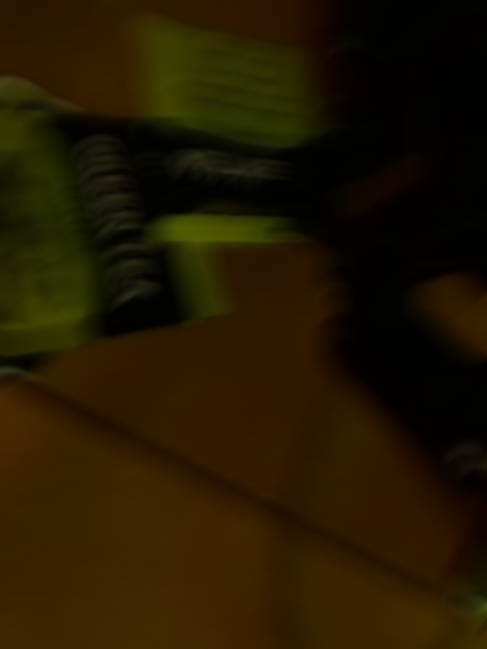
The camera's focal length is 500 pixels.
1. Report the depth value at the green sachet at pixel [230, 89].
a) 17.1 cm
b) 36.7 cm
a
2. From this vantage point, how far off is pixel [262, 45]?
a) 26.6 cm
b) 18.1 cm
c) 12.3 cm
b
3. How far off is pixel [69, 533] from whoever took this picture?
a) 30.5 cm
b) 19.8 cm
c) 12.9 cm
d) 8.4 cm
c
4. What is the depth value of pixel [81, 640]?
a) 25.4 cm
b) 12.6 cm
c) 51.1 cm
b
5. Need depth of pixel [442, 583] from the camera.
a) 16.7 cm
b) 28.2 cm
a
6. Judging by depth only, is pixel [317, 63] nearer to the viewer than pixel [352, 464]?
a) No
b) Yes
a
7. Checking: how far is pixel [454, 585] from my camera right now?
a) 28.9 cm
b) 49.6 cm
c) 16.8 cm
c
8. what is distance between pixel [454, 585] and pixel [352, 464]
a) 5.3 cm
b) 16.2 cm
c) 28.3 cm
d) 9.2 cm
a
